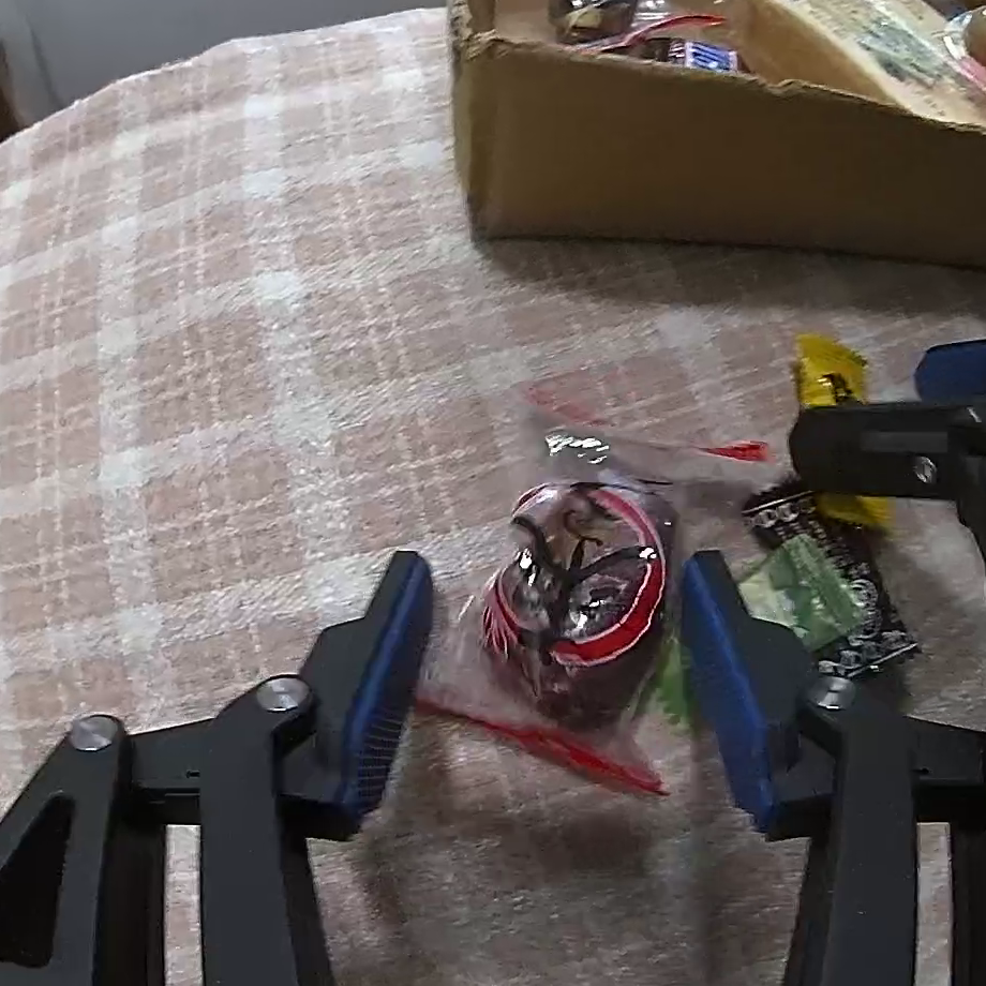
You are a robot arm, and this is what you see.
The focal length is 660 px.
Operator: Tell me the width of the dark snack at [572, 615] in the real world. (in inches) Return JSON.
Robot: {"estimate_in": 1.4}
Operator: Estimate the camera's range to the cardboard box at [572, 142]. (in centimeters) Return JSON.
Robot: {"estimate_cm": 13.4}
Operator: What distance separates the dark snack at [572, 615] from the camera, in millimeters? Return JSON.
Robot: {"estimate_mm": 122}
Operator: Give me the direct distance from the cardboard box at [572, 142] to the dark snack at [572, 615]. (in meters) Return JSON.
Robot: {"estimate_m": 0.097}
